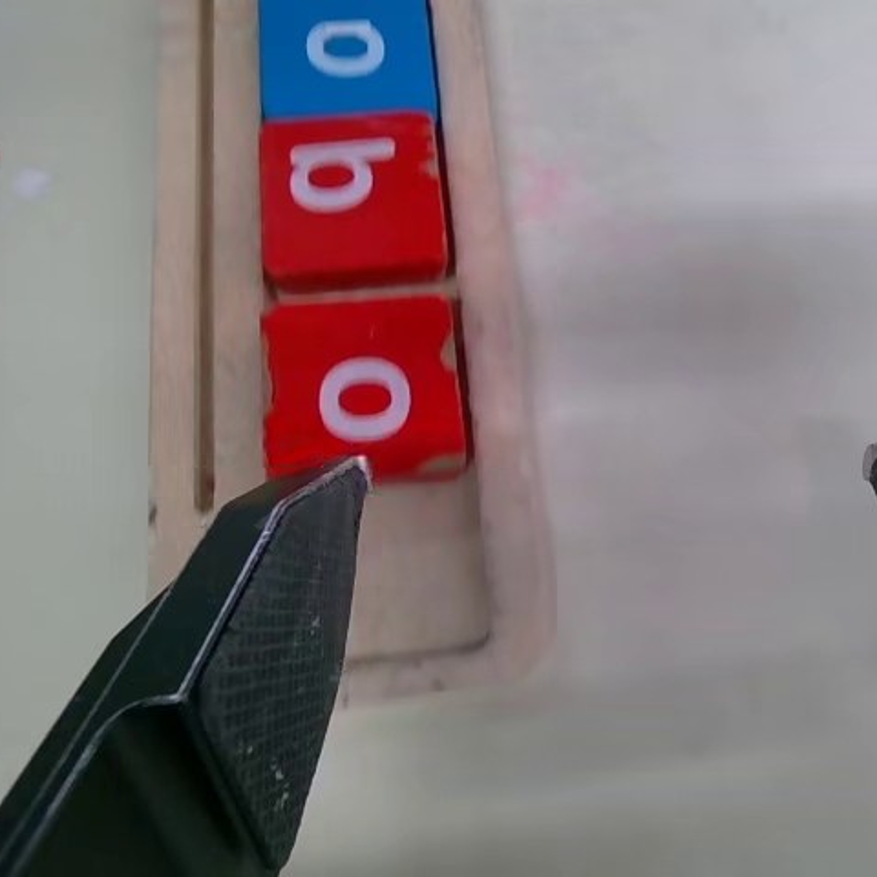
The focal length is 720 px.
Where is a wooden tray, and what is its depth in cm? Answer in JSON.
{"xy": [454, 589], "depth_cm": 11.5}
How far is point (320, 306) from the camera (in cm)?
12.0
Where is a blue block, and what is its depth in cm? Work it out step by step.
Location: (335, 55)
Opposite edges: (260, 60), (432, 60)
Apparent span = 432 - 260 = 172 px
Real span ~ 3.2 cm
Depth = focal length * real span / apparent span = 720 * 3.2 / 172 = 13.4 cm
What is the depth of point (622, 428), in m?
0.13
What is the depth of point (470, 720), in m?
0.11
